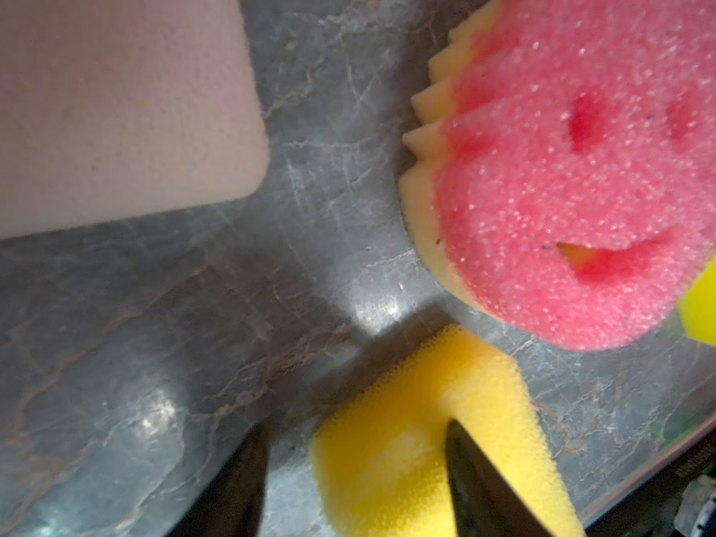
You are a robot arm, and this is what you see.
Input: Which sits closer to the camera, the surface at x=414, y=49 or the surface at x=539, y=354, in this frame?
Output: The surface at x=414, y=49
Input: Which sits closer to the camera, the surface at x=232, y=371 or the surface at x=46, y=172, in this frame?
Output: The surface at x=46, y=172
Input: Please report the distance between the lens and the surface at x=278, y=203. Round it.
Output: Approximately 9 cm
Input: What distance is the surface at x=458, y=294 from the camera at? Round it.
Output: Approximately 10 cm
